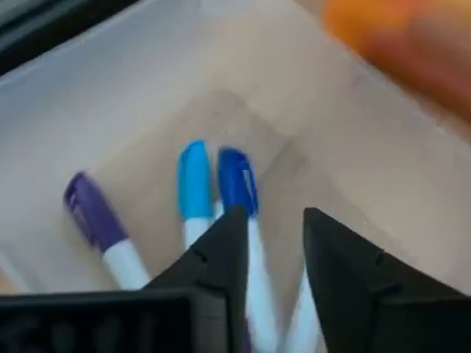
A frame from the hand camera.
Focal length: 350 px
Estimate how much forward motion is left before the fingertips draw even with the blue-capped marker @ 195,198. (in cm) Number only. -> 4.0
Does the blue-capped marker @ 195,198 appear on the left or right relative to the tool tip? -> left
